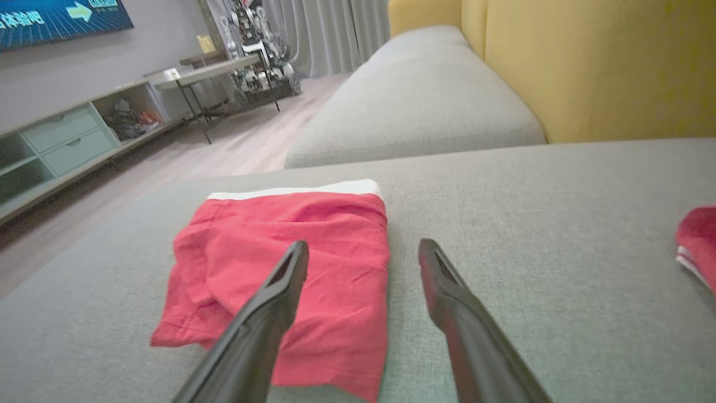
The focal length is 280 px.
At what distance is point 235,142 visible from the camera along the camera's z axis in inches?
78.15

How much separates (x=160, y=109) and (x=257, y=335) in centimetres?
281.6

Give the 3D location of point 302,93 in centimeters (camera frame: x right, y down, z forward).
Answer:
(-59.4, -140.7, 294.3)

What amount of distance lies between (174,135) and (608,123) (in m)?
3.107

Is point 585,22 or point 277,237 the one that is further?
point 585,22

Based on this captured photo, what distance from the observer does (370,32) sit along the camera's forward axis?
326.4cm

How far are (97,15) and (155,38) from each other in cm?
56.8

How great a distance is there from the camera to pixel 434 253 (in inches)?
3.95

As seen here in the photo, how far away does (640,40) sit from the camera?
348 mm

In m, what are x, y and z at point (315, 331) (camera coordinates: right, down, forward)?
(-0.023, 0.058, 0.149)

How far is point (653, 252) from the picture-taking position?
185mm

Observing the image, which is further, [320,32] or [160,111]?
[320,32]

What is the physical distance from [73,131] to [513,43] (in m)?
2.398

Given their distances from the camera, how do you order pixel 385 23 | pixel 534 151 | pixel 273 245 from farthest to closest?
pixel 385 23
pixel 534 151
pixel 273 245

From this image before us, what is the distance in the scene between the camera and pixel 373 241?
0.204 meters

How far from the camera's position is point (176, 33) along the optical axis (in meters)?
2.704

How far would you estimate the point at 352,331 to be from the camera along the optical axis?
153 millimetres

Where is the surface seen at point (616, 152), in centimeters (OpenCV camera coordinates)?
(29.5, -8.2, 30.5)

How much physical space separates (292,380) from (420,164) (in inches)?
11.85

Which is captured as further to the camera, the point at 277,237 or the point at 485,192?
the point at 485,192

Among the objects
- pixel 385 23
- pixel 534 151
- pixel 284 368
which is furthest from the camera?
pixel 385 23

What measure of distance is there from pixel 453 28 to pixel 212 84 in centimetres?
259.1

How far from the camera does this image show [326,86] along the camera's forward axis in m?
3.015
